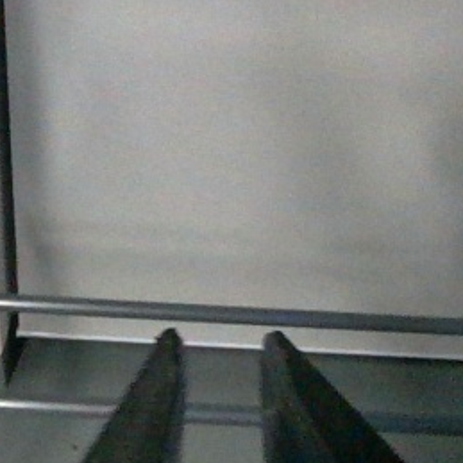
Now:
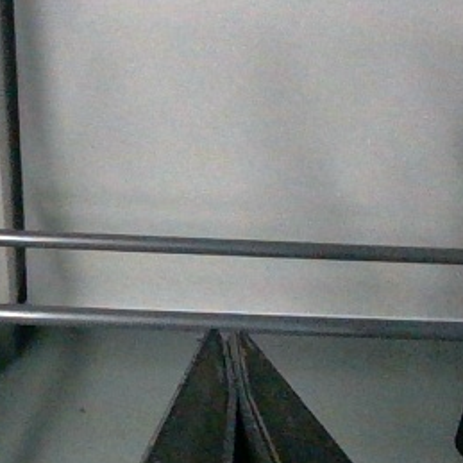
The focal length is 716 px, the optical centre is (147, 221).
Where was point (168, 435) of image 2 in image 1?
on the gripper
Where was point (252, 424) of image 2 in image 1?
on the gripper
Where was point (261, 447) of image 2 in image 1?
on the gripper
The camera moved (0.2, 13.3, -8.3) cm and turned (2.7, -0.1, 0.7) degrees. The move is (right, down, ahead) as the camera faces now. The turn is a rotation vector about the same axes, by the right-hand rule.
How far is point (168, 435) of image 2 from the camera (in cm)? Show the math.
Same point in image 1: it moves with the camera, so can't triangulate
Depth ≈ 7.8 cm
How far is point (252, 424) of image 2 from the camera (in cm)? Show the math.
Same point in image 1: it moves with the camera, so can't triangulate
Depth ≈ 8.0 cm
